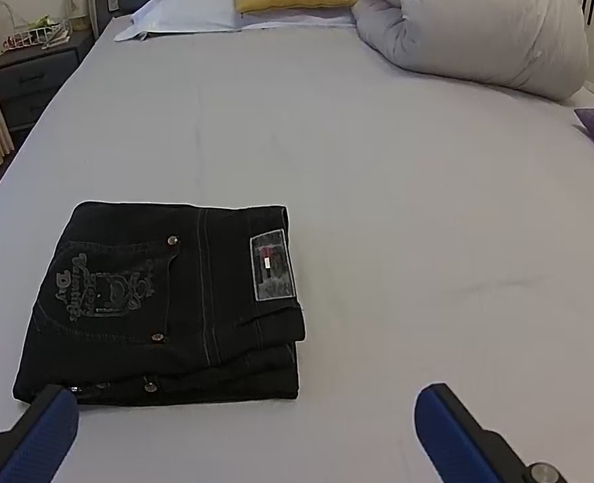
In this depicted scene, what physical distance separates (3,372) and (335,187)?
0.44 meters

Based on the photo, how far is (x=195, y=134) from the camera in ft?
2.13

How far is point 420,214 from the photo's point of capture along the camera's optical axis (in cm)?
50.5

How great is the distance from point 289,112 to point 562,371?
59.5 cm

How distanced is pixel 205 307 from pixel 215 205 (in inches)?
8.38

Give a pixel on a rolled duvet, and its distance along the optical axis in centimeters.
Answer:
(472, 4), 83.9 centimeters

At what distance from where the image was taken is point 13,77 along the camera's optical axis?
147.5cm

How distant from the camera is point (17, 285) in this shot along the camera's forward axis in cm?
37.1

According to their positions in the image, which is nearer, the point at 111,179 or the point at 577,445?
the point at 577,445

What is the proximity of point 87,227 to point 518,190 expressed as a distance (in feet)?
1.90

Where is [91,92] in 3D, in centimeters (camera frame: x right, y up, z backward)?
(-46.2, 35.2, -83.4)

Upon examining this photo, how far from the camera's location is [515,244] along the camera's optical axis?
46.9cm

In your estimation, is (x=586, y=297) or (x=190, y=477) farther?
(x=586, y=297)

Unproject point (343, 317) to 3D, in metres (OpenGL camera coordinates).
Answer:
(0.042, -0.068, -0.371)

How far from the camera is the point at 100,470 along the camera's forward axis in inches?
9.28

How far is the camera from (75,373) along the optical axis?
255 mm

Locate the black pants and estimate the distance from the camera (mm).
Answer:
[171, 302], 311 mm

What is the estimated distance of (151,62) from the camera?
993 millimetres
